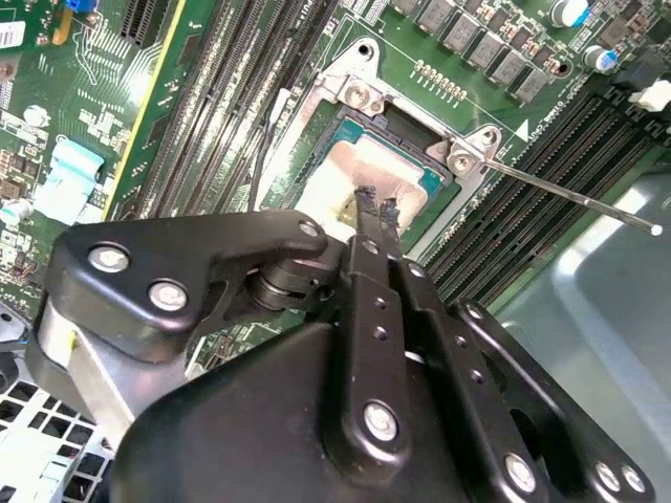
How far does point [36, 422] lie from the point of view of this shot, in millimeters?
around 231mm
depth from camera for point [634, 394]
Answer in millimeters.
around 132mm
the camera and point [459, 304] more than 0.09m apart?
yes
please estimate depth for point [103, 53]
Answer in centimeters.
around 14.3cm
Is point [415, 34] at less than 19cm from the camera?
yes
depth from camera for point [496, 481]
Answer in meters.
around 0.062m
